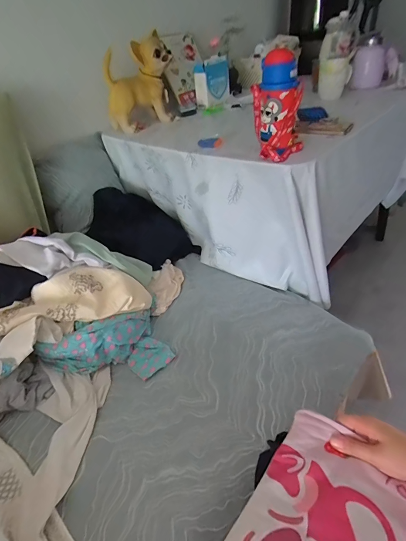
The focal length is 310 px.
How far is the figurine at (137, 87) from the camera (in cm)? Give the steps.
Opposite edges: (133, 40), (133, 133)
True size ≈ 29.6 cm
Size in pixels = 133 - 40 = 93 px
Depth = focal length * true size / size in pixels = 310 * 29.6 / 93 = 98.7 cm
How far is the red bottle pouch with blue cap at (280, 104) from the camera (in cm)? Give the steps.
Opposite edges: (273, 49), (283, 161)
True size ≈ 22.8 cm
Size in pixels = sqrt((283 - 273)^2 + (161 - 49)^2) = 112 px
Depth = focal length * true size / size in pixels = 310 * 22.8 / 112 = 63.1 cm
